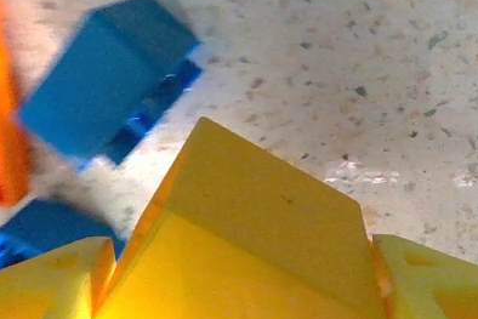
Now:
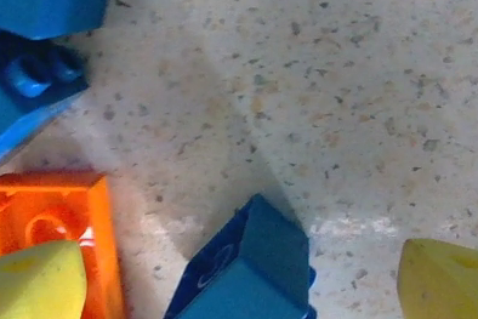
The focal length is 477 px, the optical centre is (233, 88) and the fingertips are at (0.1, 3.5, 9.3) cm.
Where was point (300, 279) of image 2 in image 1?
[166, 54]
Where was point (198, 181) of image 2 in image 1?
out of view
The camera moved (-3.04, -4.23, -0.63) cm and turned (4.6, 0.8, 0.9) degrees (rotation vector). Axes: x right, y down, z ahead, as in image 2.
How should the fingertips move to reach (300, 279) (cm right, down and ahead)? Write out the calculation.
In image 1: (166, 54)
Lens distortion: small
With the camera's turn undone = (166, 54) rotated by (-4.6, -0.8, -0.9) degrees = (159, 93)
Disparity in y = 93 - 279 = -186 px
Pixels from centre = 93 - 88 = 5 px
Depth = (focal length * move down - pixels from centre * move ahead) / disparity = (477 * (-4.23) - 5 * (-0.63)) / (-186) = (-2017.71 - (-3.15)) / (-186) = -2014.56 / (-186) = 10.8 cm
Right of the camera = (x - centre x) * depth / focal length = (300 - 233) * 10.8 / 477 = 1.5 cm
Down from the camera = (y - centre y) * depth / focal length = (279 - 88) * 10.8 / 477 = 4.3 cm
From the fingertips = (right, down, depth) - fingertips = (1.5, 4.3, 10.8) - (0.1, 3.5, 9.3) = (1.4, 0.8, 1.5) cm
Would closing now pinch that exact spot? maybe
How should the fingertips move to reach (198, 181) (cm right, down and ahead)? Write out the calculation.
In image 1: out of view, so can't triangulate
Estimated depth ~ 13.1 cm
Right of the camera = (x - centre x) * depth / focal length = (198 - 233) * 13.1 / 477 = -1.0 cm
Down from the camera = (y - centre y) * depth / focal length = (181 - 88) * 13.1 / 477 = 2.6 cm
From the fingertips = (right, down, depth) - fingertips = (-1.0, 2.6, 13.1) - (0.1, 3.5, 9.3) = (-1.1, -0.9, 3.8) cm
Would closing now pinch that exact spot? no
